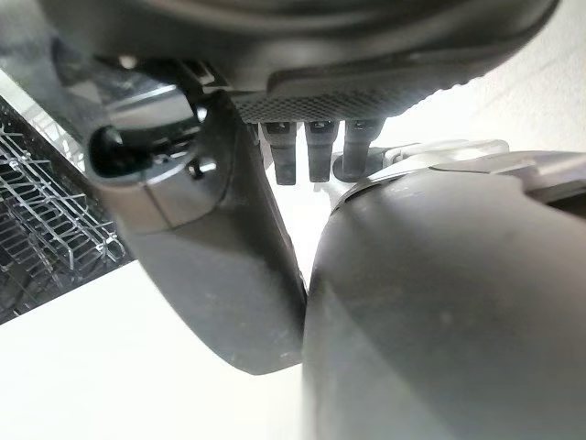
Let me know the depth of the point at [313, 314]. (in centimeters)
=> I'd say 7.3 cm.
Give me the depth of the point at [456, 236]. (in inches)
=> The depth is 2.7 in.
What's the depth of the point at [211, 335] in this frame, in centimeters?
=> The depth is 7.9 cm.
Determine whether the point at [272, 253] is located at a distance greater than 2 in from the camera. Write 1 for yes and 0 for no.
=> 1
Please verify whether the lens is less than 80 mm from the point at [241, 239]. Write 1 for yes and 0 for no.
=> 1
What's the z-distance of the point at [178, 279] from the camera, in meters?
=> Its depth is about 0.066 m.
